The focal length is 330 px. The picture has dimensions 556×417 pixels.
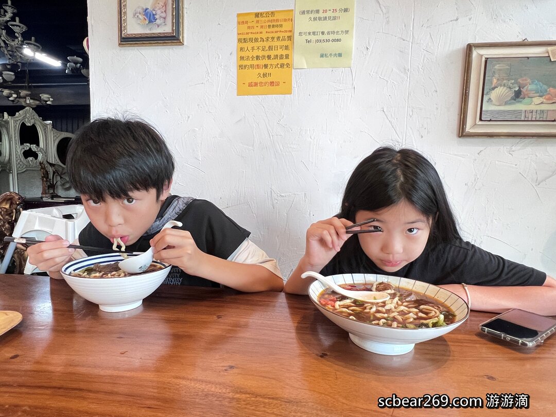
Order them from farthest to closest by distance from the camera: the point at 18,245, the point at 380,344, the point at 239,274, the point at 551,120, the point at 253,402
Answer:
1. the point at 18,245
2. the point at 551,120
3. the point at 239,274
4. the point at 380,344
5. the point at 253,402

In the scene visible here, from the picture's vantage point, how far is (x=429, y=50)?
1.49 m

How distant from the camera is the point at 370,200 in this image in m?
1.03

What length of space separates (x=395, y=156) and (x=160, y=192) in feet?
2.76

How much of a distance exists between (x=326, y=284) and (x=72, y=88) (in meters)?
6.01

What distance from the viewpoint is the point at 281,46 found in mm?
1616

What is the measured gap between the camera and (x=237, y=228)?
1.35 m

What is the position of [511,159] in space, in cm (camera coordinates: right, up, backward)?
(106, 22, -148)

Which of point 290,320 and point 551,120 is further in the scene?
point 551,120

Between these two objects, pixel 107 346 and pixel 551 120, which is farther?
pixel 551 120

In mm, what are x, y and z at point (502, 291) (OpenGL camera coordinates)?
(677, -250, -980)

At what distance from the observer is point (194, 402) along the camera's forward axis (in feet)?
1.83

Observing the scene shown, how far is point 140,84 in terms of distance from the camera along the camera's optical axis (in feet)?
5.86

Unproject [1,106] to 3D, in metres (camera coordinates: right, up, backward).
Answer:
(-4.74, 1.75, -5.57)

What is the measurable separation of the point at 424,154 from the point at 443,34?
54 centimetres

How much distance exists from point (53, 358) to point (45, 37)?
572 centimetres

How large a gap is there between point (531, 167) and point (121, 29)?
214cm

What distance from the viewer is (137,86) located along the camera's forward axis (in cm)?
179

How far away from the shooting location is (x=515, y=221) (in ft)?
4.97

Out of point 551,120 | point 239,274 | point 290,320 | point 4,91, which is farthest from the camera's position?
point 4,91

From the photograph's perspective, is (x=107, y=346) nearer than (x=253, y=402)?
No

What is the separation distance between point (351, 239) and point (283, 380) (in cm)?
74

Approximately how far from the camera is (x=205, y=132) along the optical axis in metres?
1.75
